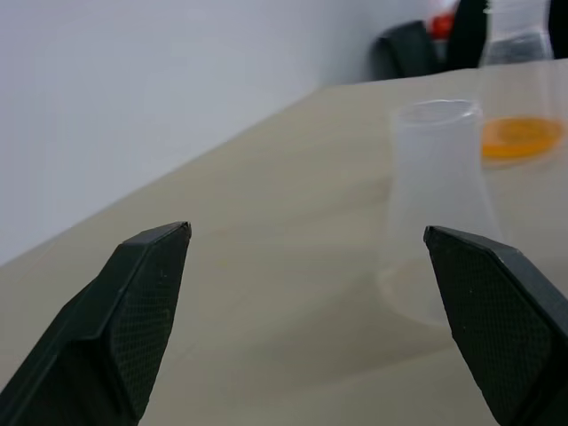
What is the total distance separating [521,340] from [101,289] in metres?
0.077

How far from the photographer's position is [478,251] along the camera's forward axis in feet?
0.248

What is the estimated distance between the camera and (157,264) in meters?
0.076

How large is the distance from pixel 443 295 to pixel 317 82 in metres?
0.842

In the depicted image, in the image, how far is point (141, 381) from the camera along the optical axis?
68mm

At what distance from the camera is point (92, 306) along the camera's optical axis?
0.197 ft

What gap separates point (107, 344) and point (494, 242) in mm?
81

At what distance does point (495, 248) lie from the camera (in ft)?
0.245

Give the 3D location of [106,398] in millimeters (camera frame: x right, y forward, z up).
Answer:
(-32, 62, -33)

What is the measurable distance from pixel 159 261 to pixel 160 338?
17 mm

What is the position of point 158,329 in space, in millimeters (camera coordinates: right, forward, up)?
(-27, 76, -25)

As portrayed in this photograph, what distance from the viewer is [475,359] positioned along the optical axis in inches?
3.02

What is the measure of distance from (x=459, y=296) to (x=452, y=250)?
0.038ft

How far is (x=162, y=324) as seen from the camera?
79mm

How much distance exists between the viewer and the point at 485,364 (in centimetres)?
7.3

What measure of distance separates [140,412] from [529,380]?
7.3 centimetres

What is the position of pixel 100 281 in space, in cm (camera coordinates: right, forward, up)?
(-3.4, 6.5, -1.3)

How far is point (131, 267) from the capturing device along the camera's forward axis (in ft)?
0.221
